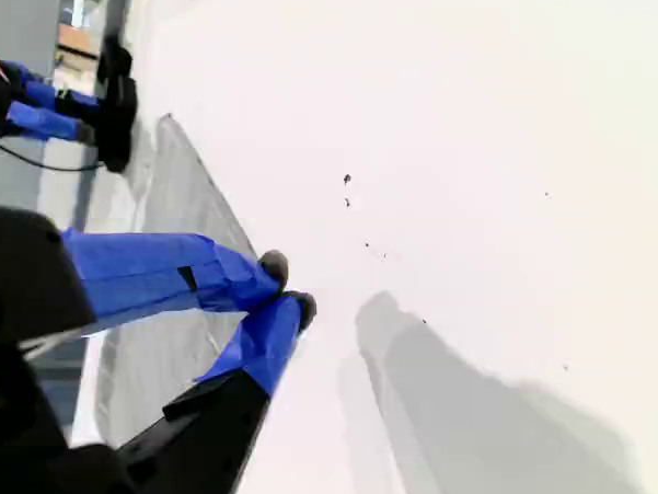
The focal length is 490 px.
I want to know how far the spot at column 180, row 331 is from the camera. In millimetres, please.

309 millimetres.

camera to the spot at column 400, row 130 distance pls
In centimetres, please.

15.5 centimetres from the camera.

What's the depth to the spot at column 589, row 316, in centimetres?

9.7 centimetres.

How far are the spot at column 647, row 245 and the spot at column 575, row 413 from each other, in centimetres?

I get 3.5 centimetres.

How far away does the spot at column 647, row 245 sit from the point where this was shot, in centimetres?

I'd estimate 9.1 centimetres.

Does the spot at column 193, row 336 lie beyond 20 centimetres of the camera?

yes

